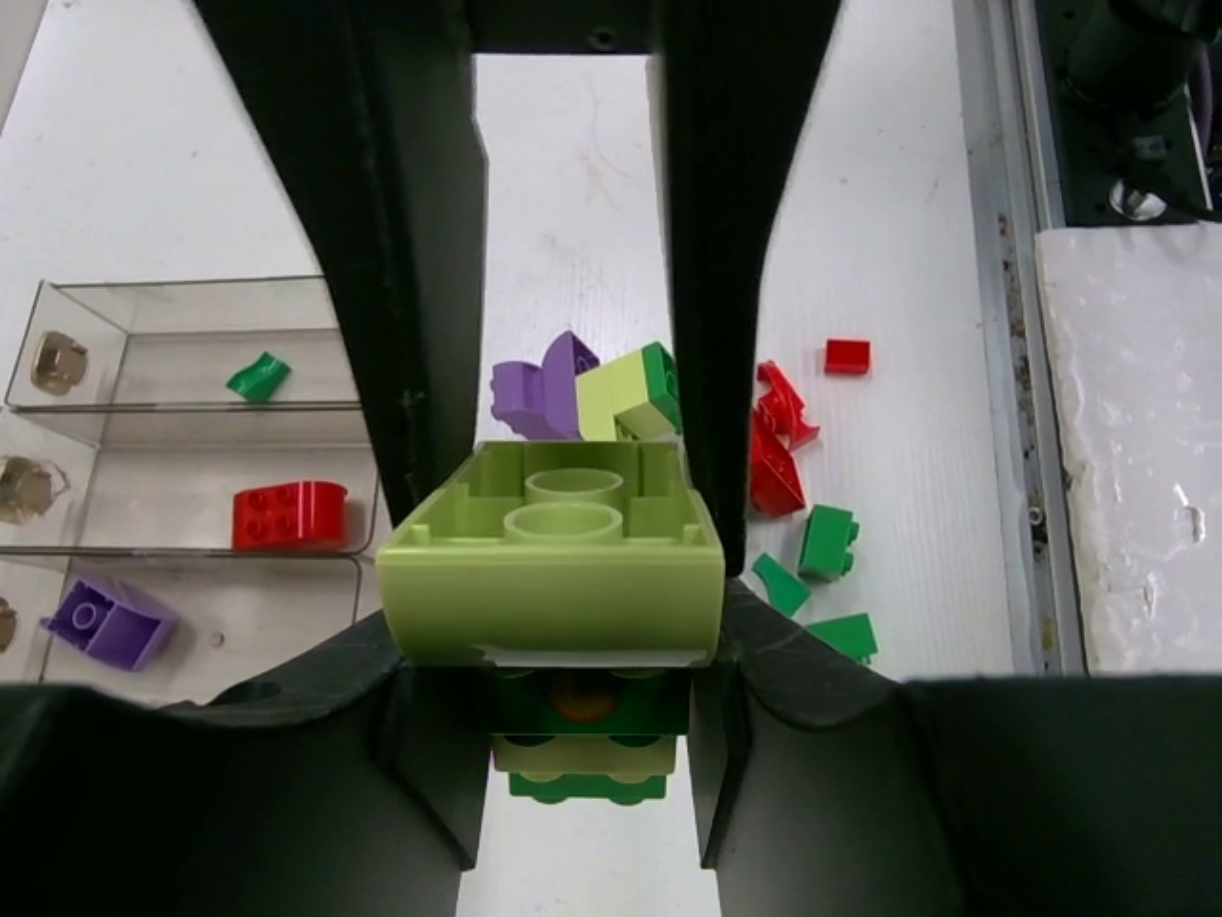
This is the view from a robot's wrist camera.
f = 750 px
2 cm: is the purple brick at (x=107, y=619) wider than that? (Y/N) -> Y.
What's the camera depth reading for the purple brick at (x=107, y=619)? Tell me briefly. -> The depth of the purple brick at (x=107, y=619) is 38.6 cm.
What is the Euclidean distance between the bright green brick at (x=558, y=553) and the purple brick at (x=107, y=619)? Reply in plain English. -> Straight-line distance, the bright green brick at (x=558, y=553) to the purple brick at (x=107, y=619): 41.5 cm.
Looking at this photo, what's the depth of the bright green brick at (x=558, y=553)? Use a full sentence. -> Seen from the camera, the bright green brick at (x=558, y=553) lies at a depth of 7.2 cm.
